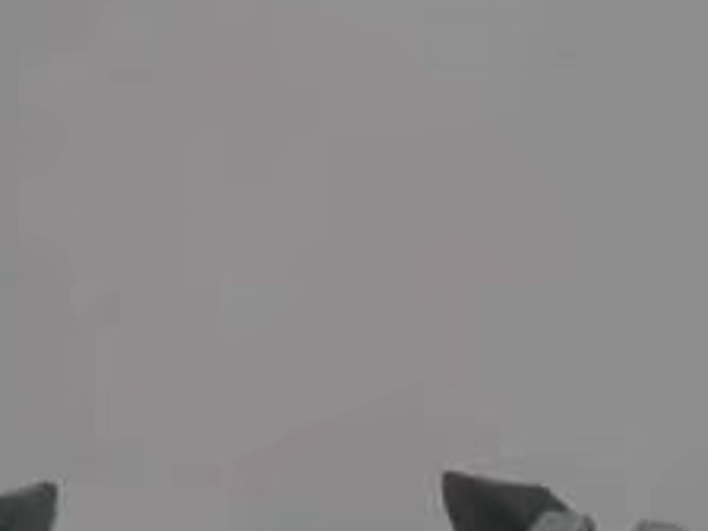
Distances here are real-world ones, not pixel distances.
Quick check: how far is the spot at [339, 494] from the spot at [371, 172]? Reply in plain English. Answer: The straight-line distance between the spot at [339, 494] and the spot at [371, 172] is 13.1 cm.
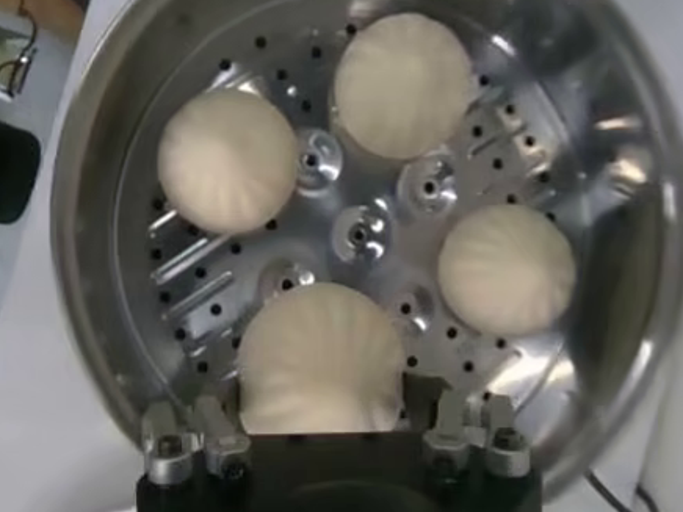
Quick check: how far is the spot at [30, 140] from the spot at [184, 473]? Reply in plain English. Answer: The straight-line distance between the spot at [30, 140] and the spot at [184, 473] is 94.7 cm.
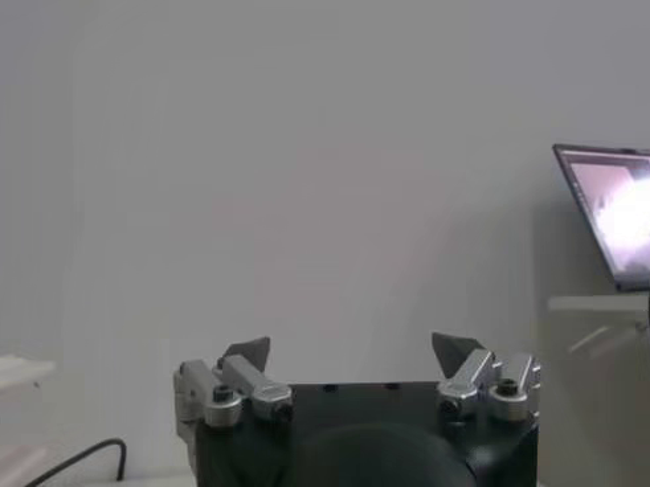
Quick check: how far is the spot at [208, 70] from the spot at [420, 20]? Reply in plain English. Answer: The straight-line distance between the spot at [208, 70] and the spot at [420, 20] is 35.3 cm.
